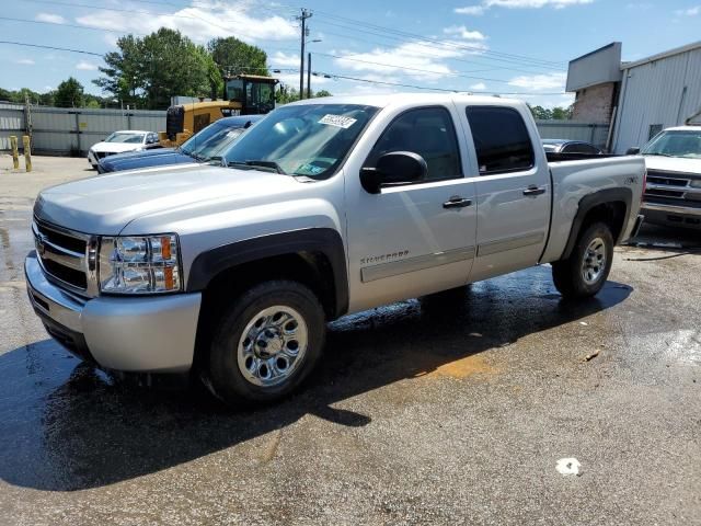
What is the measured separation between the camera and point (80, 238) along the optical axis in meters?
3.15

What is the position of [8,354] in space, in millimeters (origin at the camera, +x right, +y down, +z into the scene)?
(-2635, 704, 4402)

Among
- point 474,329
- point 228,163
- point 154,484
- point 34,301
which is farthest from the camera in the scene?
point 474,329

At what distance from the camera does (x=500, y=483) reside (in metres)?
2.96

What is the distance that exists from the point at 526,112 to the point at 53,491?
461 cm

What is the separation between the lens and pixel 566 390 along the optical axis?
13.3ft

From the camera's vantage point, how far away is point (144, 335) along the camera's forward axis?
117 inches

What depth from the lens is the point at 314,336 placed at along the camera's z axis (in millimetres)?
3719

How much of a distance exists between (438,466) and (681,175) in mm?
8227

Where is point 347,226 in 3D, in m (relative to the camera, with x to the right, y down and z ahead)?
(-0.02, -0.24, 3.71)

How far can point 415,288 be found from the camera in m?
4.31

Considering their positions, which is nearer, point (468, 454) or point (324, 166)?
point (468, 454)

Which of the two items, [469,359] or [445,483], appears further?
[469,359]

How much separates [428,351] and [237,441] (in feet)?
6.43

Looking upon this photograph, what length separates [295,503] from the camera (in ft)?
9.09

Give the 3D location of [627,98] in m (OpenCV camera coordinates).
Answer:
(12.35, -7.36, 25.53)

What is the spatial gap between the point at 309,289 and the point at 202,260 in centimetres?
80

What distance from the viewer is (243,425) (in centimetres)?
342

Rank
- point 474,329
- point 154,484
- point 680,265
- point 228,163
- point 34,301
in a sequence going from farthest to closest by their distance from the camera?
point 680,265
point 474,329
point 228,163
point 34,301
point 154,484

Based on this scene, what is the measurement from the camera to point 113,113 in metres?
32.9

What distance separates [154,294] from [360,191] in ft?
4.85

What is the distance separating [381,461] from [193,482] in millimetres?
992

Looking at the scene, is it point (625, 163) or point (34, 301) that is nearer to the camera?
point (34, 301)
